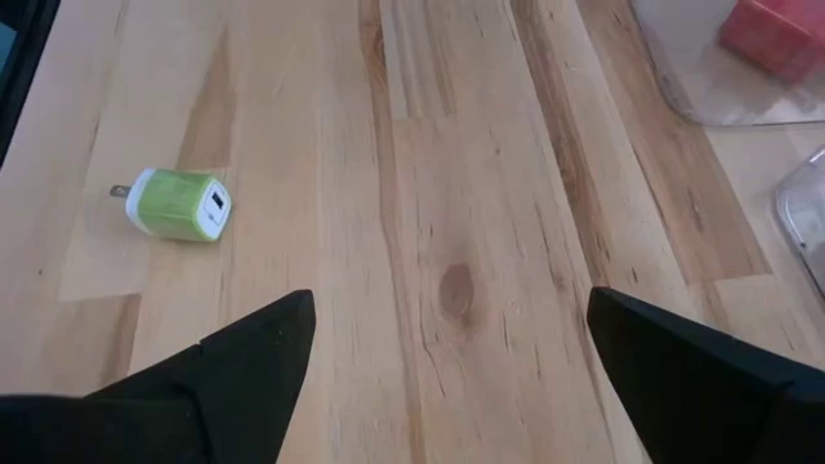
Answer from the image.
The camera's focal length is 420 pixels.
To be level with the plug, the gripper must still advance 90 millimeters.
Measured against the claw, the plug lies left.
